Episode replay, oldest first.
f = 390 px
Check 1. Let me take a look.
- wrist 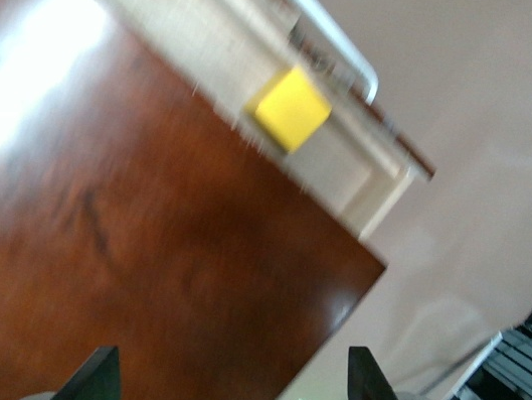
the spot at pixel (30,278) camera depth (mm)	248
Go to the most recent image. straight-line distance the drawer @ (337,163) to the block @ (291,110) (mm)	100
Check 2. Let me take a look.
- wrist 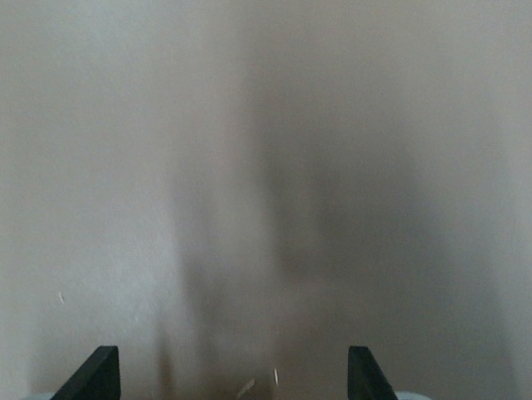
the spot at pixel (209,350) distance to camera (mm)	282
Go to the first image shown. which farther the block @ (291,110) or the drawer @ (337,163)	drawer
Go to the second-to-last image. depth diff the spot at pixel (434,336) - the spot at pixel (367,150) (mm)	284
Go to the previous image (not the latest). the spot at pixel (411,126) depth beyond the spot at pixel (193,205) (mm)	282
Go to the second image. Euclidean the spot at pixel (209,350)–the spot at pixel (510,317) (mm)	234
